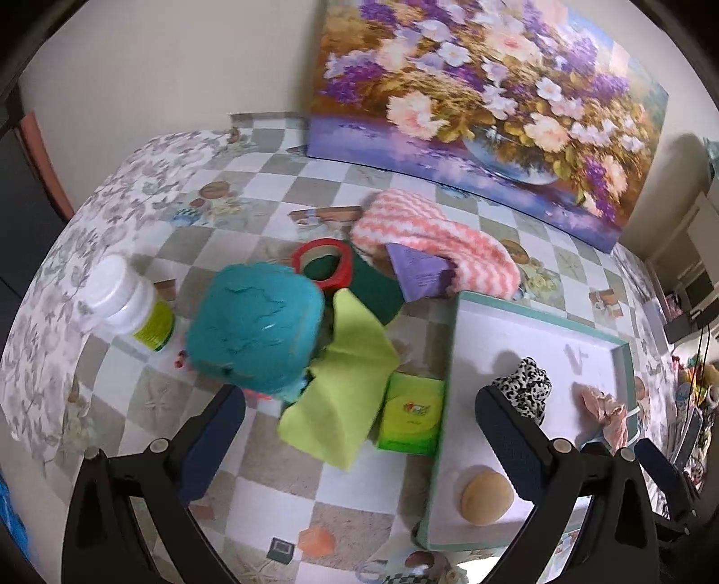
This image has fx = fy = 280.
What depth does the camera see the white bottle @ column 126, row 305 at, in mm? No need to be exact. Write numbers in words.
one hundred fifty-eight millimetres
Which is the more distant of pixel column 273, row 336 and the green tissue pack @ column 411, row 415?
the green tissue pack @ column 411, row 415
what is distance of the teal box @ column 256, row 328 to the camera
[mm] No need to be exact. Write numbers in words.
one hundred fifty-five millimetres
